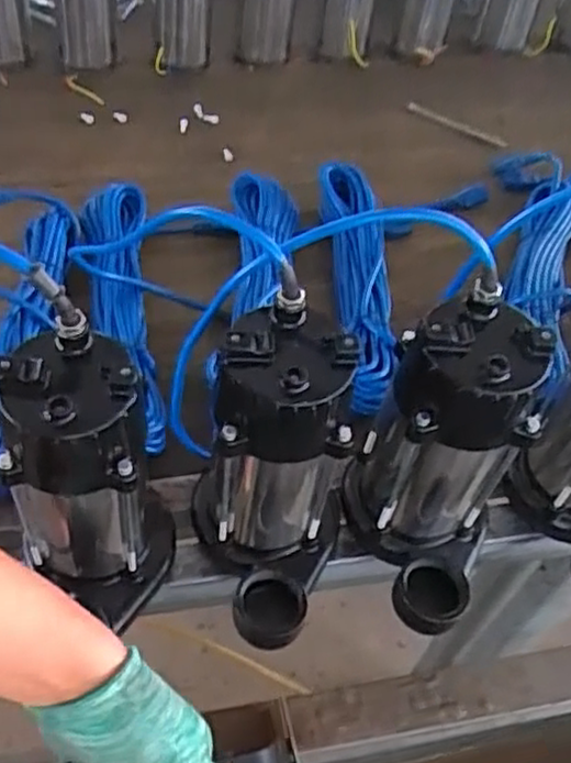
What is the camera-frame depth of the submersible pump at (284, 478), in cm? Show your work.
Edge pixels: (300, 284), (244, 639)
Physical span across the line of sight: about 25.9 cm
Apparent span = sqrt((300 - 244)^2 + (639 - 284)^2) = 359 px
Focal length: about 770 px
Depth = focal length * physical span / apparent span = 770 * 25.9 / 359 = 55.6 cm
